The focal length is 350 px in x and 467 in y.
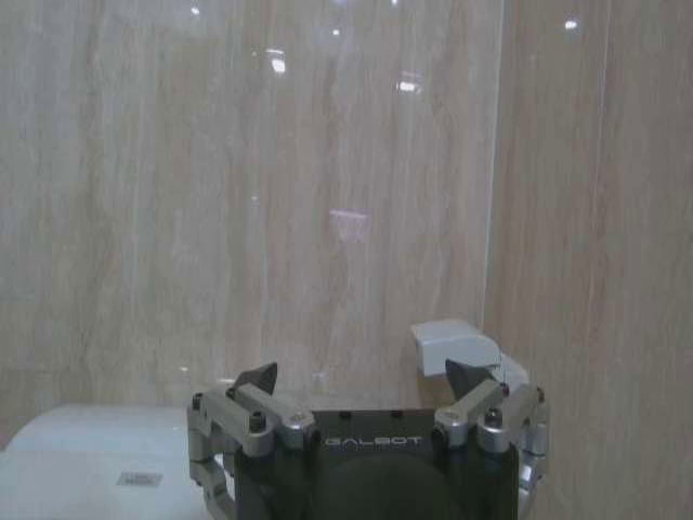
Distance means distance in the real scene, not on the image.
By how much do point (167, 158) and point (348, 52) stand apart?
0.325 m

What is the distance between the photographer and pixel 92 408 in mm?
486

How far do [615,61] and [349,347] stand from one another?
44.1 centimetres

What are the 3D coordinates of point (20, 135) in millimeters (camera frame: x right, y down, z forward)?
(-526, -156, 557)

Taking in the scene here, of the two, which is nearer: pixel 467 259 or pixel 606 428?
pixel 606 428

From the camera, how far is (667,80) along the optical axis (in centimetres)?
30.4

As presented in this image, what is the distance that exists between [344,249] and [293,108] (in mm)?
194

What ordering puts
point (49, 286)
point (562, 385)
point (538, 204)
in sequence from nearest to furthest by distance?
point (562, 385)
point (538, 204)
point (49, 286)

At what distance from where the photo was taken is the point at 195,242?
0.571m

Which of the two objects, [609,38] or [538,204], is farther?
[538,204]

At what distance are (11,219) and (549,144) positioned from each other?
2.638 feet

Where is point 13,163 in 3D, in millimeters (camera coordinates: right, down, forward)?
(-535, -124, 556)

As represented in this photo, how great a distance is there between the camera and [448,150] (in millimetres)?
604

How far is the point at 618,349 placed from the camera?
1.091 ft

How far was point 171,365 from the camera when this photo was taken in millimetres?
570

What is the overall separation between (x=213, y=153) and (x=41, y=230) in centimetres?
28.6

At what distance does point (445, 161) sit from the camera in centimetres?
60.3

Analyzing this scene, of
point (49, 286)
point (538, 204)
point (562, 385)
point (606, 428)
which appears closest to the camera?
point (606, 428)

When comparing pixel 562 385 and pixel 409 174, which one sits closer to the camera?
pixel 562 385

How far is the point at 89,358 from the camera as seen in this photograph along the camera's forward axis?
1.842 ft

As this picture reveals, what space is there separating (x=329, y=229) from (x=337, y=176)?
0.067 metres

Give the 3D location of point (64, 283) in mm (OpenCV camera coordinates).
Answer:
(-459, 19, 559)

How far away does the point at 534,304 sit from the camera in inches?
18.52
